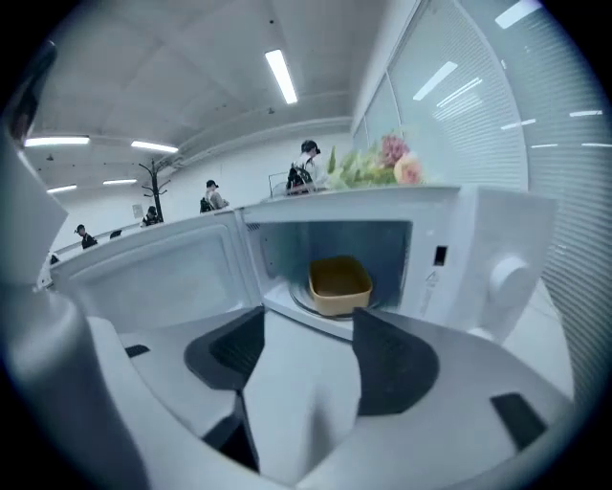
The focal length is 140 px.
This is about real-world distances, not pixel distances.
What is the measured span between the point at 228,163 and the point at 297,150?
2167 millimetres

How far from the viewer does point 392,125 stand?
1275mm

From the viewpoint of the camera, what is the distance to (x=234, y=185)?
12.892 feet

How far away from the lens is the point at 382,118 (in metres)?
1.416

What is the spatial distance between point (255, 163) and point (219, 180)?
4.465 ft

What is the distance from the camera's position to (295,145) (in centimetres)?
339.0

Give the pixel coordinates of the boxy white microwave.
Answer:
(477, 258)

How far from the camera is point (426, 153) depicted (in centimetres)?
91.4

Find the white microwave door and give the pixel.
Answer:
[152, 278]

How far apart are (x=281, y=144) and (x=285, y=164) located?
1.799 feet

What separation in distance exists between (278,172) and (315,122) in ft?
5.193

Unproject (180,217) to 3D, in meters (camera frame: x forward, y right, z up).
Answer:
(4.529, -4.921, 0.968)

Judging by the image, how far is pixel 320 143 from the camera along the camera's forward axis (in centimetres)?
328.9

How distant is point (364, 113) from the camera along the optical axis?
1.892m

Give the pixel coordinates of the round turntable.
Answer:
[297, 298]

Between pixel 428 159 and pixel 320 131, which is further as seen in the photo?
pixel 320 131

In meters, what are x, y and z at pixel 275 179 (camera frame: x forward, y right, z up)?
(3.723, -0.846, 1.727)

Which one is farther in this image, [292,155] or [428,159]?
[292,155]

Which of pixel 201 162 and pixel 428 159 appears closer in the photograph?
pixel 428 159

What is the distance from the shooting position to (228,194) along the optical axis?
4.047 metres
